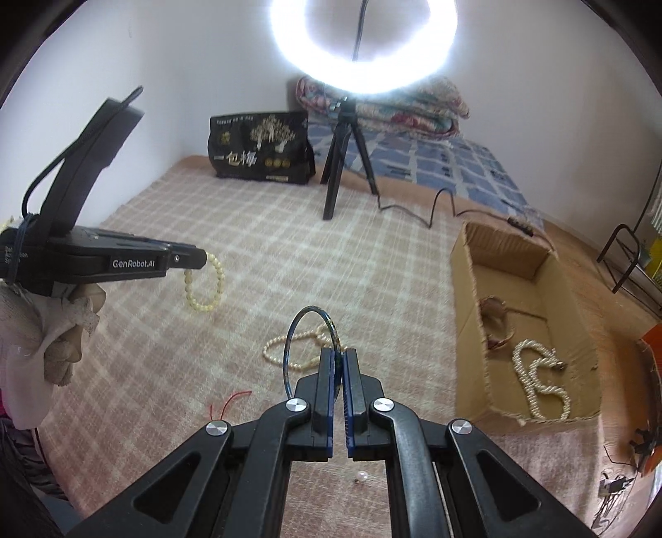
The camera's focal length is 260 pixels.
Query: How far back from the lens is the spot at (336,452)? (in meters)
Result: About 0.173 m.
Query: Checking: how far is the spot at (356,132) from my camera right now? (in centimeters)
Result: It's roughly 35.9 cm from the lens.
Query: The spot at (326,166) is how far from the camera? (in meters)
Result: That's 0.456 m.
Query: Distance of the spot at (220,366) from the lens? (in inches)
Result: 8.6 in from the camera.
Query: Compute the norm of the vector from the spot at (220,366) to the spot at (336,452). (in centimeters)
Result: approx 13.1 cm
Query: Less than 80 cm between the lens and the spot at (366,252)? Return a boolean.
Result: True
